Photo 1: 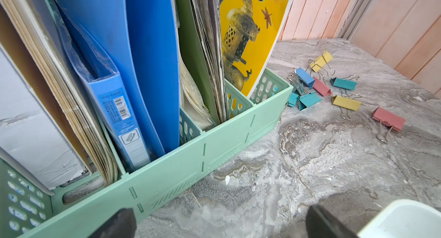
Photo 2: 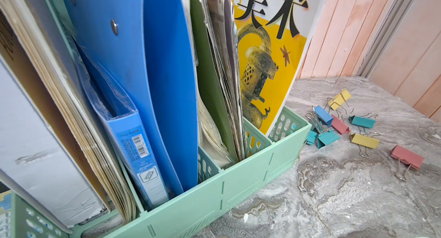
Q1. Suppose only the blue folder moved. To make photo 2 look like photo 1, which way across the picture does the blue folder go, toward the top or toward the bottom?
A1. toward the top

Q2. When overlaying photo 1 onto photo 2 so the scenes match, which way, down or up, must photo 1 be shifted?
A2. down

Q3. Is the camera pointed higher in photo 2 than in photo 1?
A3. yes

